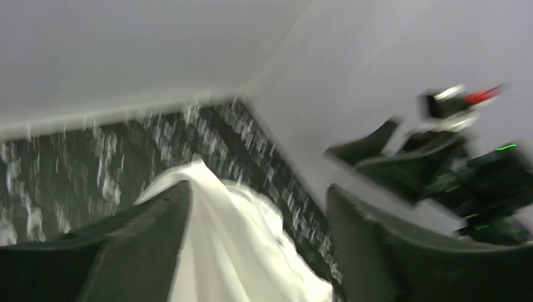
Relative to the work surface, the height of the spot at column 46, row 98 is 6.7 cm.
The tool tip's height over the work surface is 46.1 cm.
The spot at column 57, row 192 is 0.0 cm above the work surface.
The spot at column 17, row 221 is 0.0 cm above the work surface.
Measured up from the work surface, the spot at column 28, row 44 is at 19.2 cm.
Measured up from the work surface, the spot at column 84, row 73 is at 12.7 cm.
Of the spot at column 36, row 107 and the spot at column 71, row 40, the spot at column 71, row 40 is higher.
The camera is 56.8 cm above the work surface.
